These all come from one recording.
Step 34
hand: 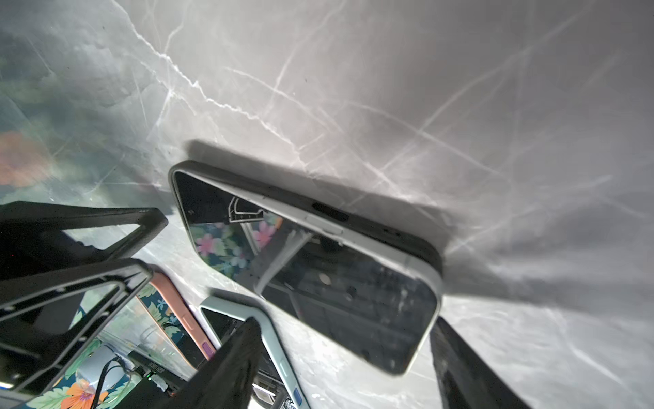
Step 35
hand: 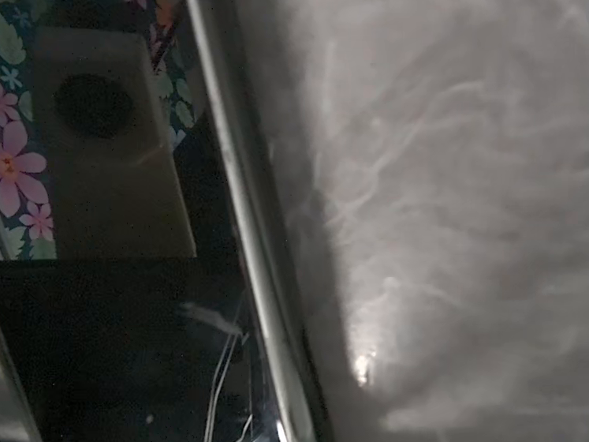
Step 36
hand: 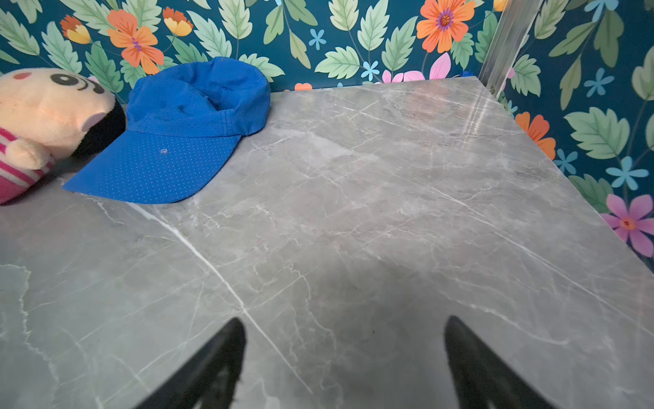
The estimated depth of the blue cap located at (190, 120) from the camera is 0.268 metres.
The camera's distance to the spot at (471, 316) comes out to 0.170 metres.
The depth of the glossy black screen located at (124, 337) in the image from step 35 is 0.108 metres.
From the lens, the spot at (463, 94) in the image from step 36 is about 0.361 metres away.
